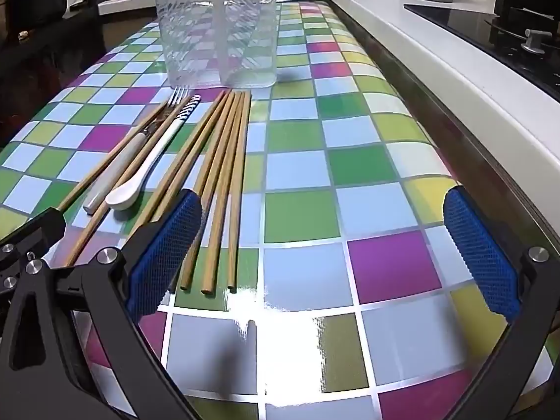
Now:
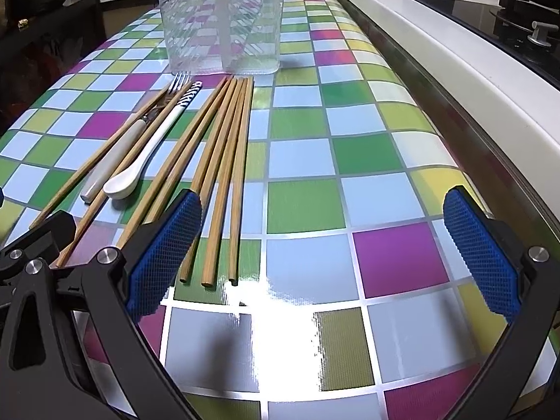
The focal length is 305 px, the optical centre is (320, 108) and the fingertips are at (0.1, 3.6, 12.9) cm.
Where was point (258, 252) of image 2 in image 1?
[255, 261]
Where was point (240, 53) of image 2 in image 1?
[237, 66]
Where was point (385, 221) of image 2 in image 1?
[379, 229]
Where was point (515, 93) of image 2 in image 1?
[509, 102]
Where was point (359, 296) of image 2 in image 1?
[354, 302]
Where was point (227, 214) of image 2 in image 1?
[226, 224]
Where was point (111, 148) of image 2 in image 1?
[112, 161]
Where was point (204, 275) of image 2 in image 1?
[204, 283]
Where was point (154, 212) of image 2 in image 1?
[155, 220]
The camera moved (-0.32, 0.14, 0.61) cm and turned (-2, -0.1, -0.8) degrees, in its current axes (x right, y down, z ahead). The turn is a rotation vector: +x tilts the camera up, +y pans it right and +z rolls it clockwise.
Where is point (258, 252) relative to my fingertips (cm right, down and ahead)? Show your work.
In image 1: (255, 261)
Lens distortion: too large to triangulate
Estimated depth ~ 15.7 cm
Right of the camera ~ -3.5 cm
Down from the camera ~ 8.2 cm
Offset = (right, down, depth) - fingertips = (-3.5, 8.2, 15.7) - (0.1, 3.6, 12.9) = (-3.6, 4.6, 2.8) cm
Between the fingers? no
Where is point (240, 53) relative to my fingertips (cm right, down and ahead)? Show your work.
In image 1: (237, 66)
Lens distortion: small
Corrected for the turn = (237, 66) rotated by (2, 0.1, 0.8) degrees = (238, 54)
Shift in x = 238 - 240 = -2 px, too small to triangulate
Estimated depth ~ 34.5 cm
Right of the camera ~ -9.4 cm
Down from the camera ~ -6.5 cm
Offset = (right, down, depth) - fingertips = (-9.4, -6.5, 34.5) - (0.1, 3.6, 12.9) = (-9.5, -10.1, 21.6) cm
Between the fingers? no
